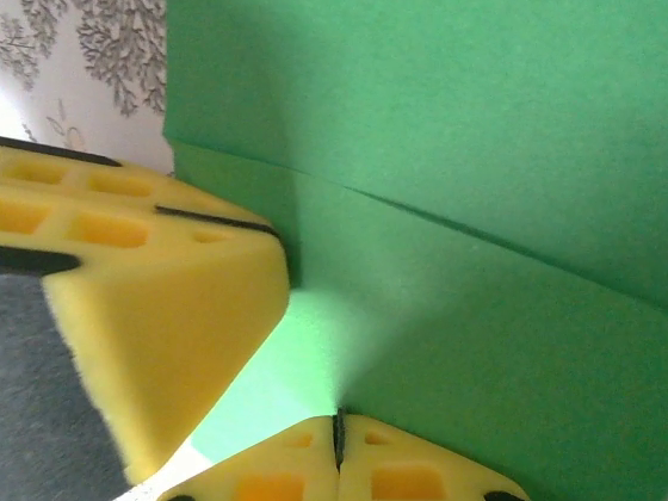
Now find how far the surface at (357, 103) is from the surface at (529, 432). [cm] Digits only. 5.5
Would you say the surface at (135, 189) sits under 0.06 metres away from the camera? nope
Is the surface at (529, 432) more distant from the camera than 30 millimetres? yep
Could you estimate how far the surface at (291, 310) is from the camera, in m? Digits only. 0.091
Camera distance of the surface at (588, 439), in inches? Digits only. 2.5
